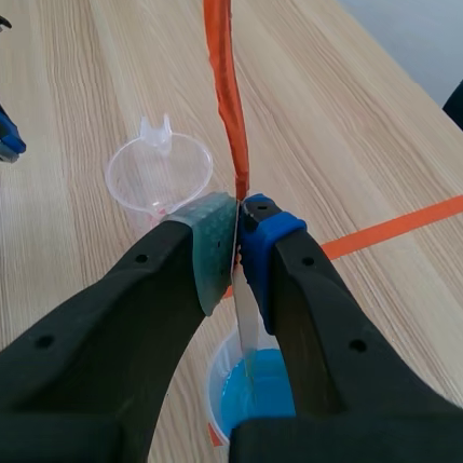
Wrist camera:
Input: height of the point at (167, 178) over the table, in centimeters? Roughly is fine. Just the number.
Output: 3
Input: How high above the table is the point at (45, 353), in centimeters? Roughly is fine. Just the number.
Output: 31
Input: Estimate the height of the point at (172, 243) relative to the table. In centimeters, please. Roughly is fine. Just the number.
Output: 30
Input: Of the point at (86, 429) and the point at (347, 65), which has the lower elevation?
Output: point at (347, 65)
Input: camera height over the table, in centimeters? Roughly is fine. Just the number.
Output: 38
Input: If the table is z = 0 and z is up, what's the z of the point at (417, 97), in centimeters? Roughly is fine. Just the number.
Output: 0
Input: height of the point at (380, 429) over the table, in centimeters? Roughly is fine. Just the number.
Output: 33
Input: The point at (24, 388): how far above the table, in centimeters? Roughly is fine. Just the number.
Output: 32
